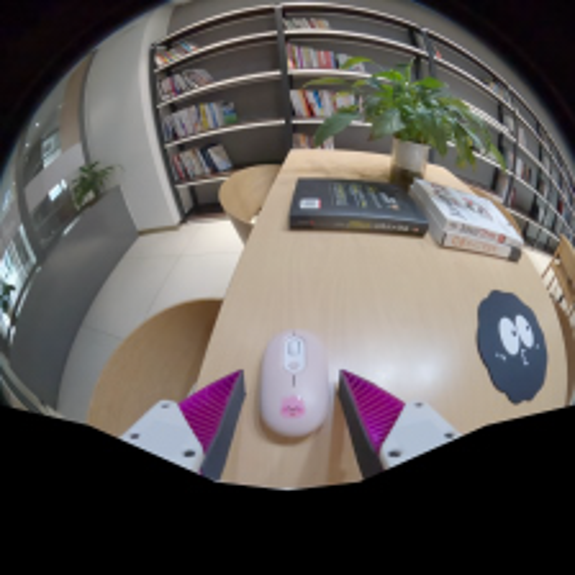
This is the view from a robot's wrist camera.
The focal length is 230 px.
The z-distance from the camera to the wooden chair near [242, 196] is 70 centimetres.
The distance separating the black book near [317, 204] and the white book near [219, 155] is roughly 175 centimetres.
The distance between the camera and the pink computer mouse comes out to 16 centimetres.
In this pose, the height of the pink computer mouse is 4 centimetres.
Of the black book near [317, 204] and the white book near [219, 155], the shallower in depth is the black book.
